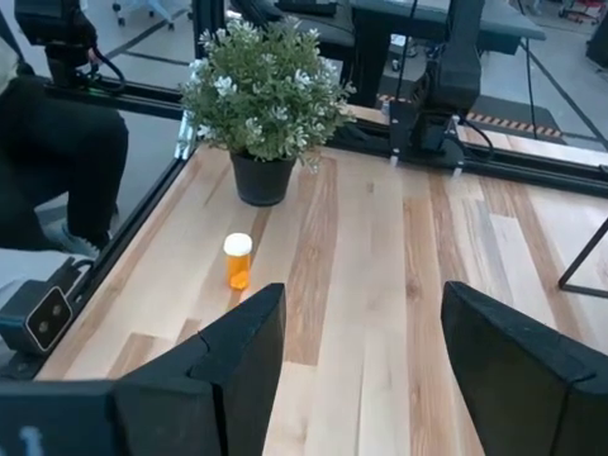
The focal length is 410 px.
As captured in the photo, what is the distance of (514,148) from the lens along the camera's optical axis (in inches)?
29.85

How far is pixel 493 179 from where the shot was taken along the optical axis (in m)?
0.67

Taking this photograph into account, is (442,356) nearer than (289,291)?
Yes

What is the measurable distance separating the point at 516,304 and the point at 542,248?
0.13m

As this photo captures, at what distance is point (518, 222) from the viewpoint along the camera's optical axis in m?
0.59

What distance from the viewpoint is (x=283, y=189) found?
55.0cm

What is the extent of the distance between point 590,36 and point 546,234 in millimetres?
6292

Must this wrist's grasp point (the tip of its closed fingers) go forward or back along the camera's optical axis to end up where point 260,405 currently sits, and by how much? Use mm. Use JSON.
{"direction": "back", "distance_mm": 27}

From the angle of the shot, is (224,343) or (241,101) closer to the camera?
(224,343)

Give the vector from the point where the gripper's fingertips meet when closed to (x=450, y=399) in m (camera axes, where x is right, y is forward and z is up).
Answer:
(0.119, 0.261, -0.139)

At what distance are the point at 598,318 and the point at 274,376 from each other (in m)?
0.52

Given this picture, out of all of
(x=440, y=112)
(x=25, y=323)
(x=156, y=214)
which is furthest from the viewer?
(x=440, y=112)

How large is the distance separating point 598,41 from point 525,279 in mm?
5538

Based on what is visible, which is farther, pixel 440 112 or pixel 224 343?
pixel 440 112

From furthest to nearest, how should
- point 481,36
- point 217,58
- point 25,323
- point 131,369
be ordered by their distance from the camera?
point 481,36
point 217,58
point 131,369
point 25,323

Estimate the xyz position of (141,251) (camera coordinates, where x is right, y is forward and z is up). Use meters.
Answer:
(-0.183, 0.474, -0.027)

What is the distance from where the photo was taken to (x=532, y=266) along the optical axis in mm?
518

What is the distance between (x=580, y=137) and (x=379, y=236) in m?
3.21

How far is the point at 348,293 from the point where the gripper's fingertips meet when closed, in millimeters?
353

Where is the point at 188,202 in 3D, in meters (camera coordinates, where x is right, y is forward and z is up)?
(-0.151, 0.549, 0.034)

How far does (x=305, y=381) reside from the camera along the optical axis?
1.216 ft

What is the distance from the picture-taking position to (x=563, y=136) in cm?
295.3

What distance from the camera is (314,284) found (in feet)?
1.51

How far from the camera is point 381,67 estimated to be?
995 mm

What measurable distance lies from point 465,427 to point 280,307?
13.18 inches

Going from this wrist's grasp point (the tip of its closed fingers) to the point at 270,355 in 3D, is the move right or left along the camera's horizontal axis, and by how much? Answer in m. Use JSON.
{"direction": "left", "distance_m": 0.024}

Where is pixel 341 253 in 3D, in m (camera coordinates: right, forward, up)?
(0.047, 0.502, -0.032)
